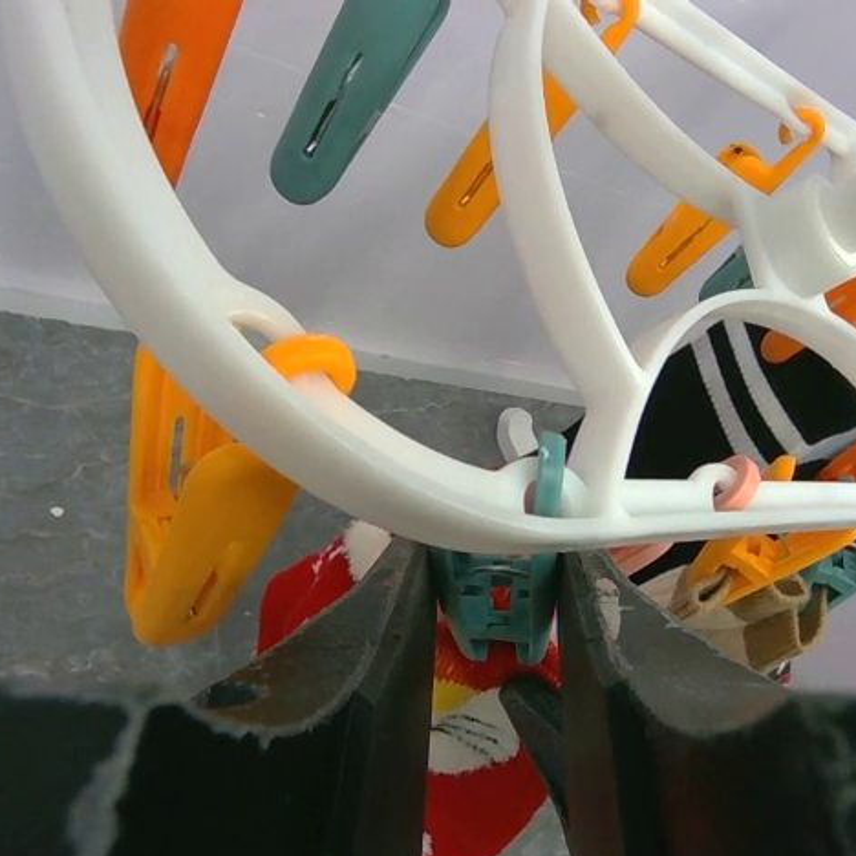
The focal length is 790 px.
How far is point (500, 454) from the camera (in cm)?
73.5
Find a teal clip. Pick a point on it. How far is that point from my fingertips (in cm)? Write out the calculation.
Where the fingertips would meet: at (497, 540), depth ≈ 14.9 cm
Teal clip: at (348, 99), depth ≈ 16.3 cm
Forward = object depth - fingertip depth = 16.3 - 14.9 = 1.4 cm
Right of the fingertips ≈ -3.1 cm
Down from the fingertips ≈ -8.9 cm
Distance = sqrt(forward^2 + right^2 + down^2) = sqrt(1.4^2 + (-3.1)^2 + (-8.9)^2) = 9.5 cm
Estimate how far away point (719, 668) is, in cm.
8.1
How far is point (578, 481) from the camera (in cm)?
11.4
